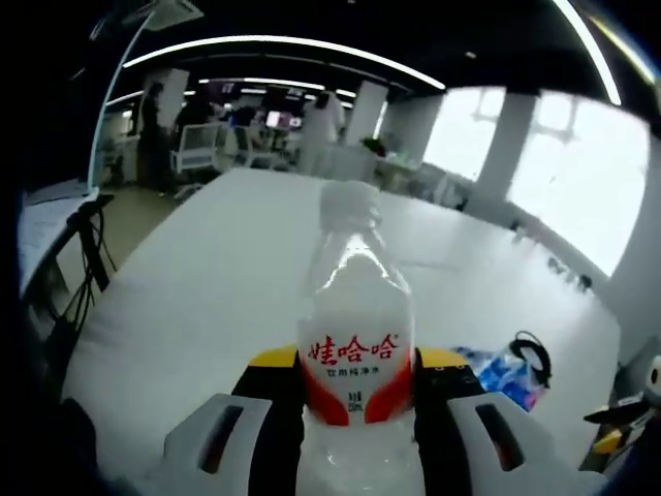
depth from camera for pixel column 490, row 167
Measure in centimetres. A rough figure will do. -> 253 centimeters
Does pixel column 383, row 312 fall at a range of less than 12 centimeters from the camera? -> yes
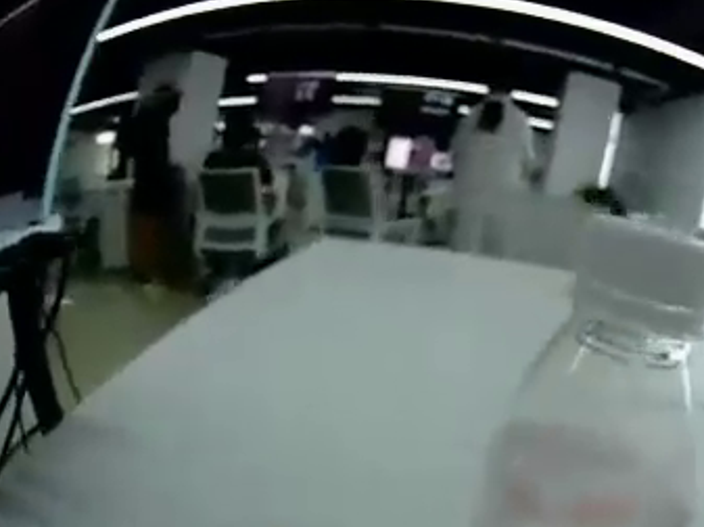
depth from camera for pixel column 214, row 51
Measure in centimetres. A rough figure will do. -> 542 centimeters
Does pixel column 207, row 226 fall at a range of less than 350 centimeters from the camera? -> yes
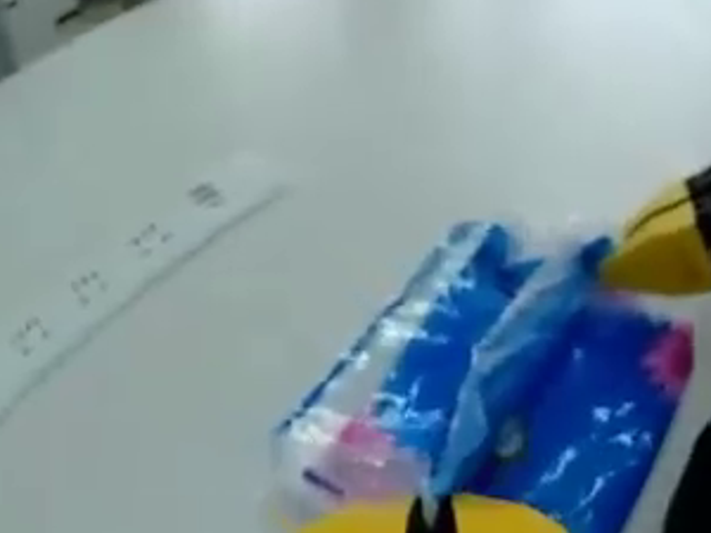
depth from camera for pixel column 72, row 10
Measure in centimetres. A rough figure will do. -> 349 centimeters
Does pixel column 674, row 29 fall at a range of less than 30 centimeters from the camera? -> no
